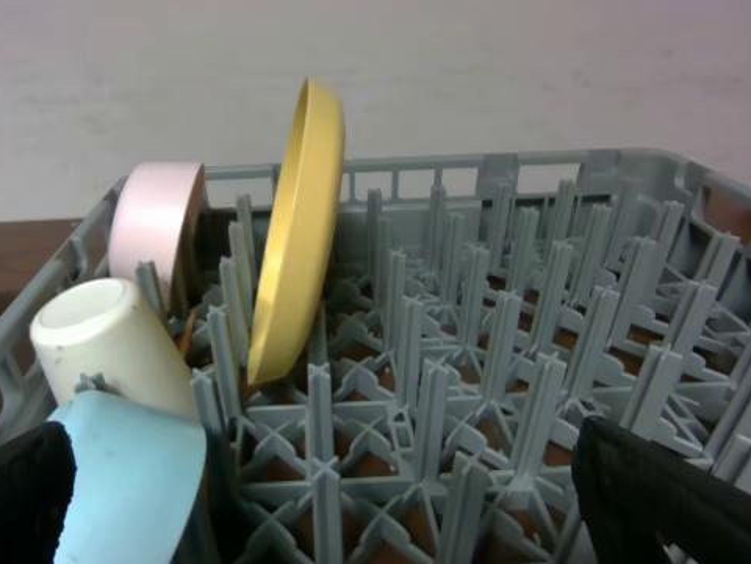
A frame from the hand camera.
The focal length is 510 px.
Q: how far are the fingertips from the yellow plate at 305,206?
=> 5.7 in.
